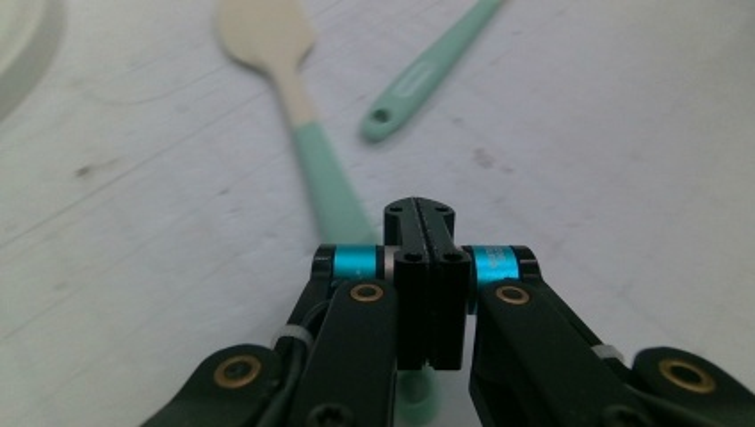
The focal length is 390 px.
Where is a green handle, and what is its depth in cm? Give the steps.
Position in the image: (348, 228)
Edge pixels: (312, 197), (347, 180)
Size in pixels = √((347 - 312)² + (197 - 180)²) = 39 px
Actual size ≈ 1.4 cm
Depth = focal length × actual size / size in pixels = 390 × 1.4 / 39 = 14.0 cm
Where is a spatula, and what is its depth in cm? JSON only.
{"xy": [266, 31], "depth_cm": 18.0}
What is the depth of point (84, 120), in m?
0.150
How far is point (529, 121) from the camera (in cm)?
15.6
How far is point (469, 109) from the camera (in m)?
0.158
